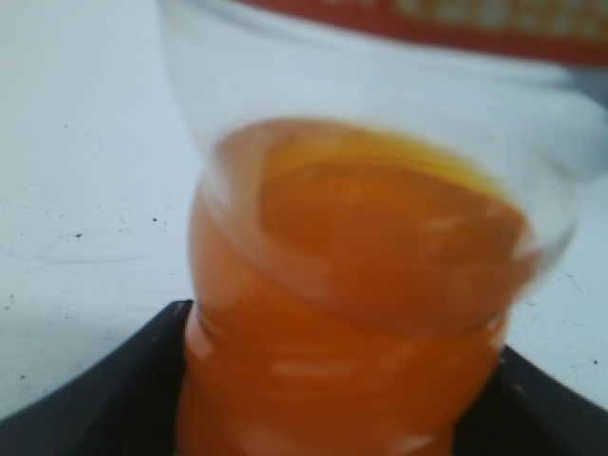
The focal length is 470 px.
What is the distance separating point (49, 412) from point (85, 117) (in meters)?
0.236

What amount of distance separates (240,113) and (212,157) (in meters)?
0.040

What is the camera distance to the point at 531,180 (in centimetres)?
26.6

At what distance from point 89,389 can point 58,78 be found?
0.955 feet

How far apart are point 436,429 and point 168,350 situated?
0.185 ft

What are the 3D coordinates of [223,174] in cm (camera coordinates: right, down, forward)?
(-4.0, -1.9, 23.3)

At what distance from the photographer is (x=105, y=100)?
0.956ft

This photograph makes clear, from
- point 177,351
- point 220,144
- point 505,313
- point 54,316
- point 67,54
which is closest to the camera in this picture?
point 177,351

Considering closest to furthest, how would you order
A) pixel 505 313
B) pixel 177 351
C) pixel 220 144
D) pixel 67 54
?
pixel 177 351
pixel 505 313
pixel 220 144
pixel 67 54

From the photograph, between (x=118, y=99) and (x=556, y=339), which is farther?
(x=118, y=99)

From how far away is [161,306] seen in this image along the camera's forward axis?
165mm

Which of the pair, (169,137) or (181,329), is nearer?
(181,329)

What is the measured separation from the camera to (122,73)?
0.326 meters

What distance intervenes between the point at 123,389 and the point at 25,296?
0.356ft

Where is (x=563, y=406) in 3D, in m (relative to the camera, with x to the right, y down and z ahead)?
(0.041, 0.030, 0.074)

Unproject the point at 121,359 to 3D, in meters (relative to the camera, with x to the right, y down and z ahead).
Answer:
(-0.033, 0.027, 0.086)

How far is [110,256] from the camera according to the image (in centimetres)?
18.2

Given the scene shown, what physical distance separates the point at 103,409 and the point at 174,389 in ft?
0.101

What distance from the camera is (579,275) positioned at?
0.204 m

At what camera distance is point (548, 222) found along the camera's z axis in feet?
0.774

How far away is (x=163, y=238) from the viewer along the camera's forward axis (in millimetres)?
194

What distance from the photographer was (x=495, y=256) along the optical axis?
0.209 meters

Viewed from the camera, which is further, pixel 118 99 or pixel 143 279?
pixel 118 99
